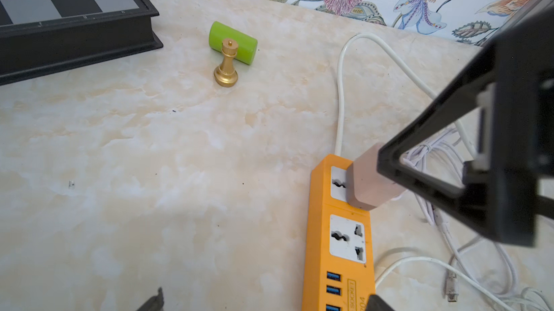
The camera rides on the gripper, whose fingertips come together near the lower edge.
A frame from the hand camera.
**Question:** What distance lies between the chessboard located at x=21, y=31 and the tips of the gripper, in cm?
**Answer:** Looks like 29.1 centimeters.

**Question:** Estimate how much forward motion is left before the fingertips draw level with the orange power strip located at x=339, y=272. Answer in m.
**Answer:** Roughly 0.065 meters ahead of the tips.

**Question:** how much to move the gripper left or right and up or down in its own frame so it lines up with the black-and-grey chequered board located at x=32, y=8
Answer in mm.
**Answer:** Move the gripper 215 millimeters to the left and 127 millimeters up.

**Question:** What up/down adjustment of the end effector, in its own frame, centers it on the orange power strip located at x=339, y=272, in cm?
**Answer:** The gripper's vertical error to the orange power strip located at x=339, y=272, expressed in its own frame, is 5.1 centimeters down.

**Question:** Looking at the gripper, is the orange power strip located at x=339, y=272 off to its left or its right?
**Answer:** From what I can see, right.

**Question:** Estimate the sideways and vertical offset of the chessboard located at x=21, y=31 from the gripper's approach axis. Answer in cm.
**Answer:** The alignment correction needed for the chessboard located at x=21, y=31 in gripper coordinates is 21.2 centimeters to the left and 10.8 centimeters up.

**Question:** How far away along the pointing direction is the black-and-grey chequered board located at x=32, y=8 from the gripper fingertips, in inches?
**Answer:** About 7.5 inches, forward only.

